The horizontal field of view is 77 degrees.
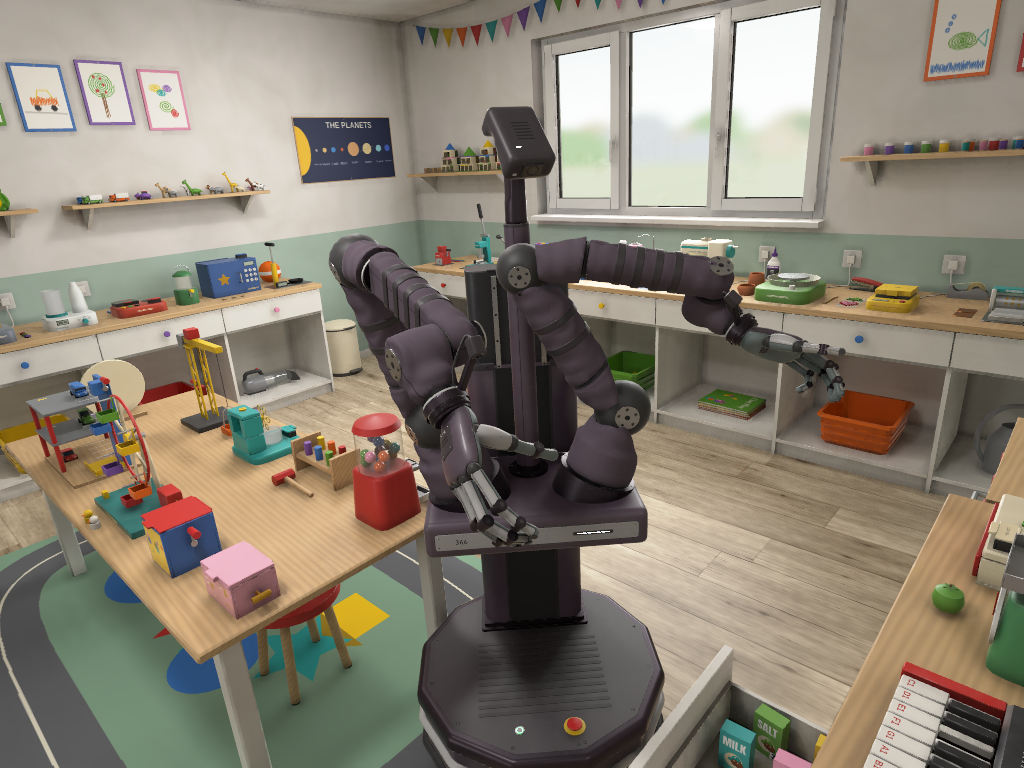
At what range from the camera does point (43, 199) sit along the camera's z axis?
3371 millimetres

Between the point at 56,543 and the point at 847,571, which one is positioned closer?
the point at 847,571

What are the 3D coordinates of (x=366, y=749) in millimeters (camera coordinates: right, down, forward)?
(-379, 953, 1667)

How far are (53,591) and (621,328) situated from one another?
10.464 feet

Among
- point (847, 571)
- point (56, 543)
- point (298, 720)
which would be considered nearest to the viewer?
point (298, 720)

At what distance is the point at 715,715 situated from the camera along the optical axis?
3.272 feet

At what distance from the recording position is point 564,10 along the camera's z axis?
149.87 inches

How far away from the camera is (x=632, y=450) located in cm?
129.9

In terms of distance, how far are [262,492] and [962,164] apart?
307.3cm

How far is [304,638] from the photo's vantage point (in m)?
2.074

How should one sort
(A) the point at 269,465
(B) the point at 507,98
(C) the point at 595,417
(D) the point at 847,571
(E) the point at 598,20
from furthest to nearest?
1. (B) the point at 507,98
2. (E) the point at 598,20
3. (D) the point at 847,571
4. (A) the point at 269,465
5. (C) the point at 595,417

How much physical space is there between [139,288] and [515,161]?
3454mm

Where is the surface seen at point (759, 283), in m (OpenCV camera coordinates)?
(1.213, -0.492, 3.133)

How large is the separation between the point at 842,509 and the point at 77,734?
2.729 meters

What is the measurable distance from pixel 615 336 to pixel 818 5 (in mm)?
2029

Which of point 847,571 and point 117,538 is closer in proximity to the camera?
point 117,538

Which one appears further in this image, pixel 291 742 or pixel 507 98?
pixel 507 98

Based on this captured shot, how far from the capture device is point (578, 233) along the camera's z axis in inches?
165.16

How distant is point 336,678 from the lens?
6.247 ft

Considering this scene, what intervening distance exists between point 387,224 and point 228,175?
1261 mm

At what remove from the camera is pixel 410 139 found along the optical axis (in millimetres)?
5013

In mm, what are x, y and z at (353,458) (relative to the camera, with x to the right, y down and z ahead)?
(-459, 216, 1853)

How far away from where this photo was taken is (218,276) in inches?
148.14
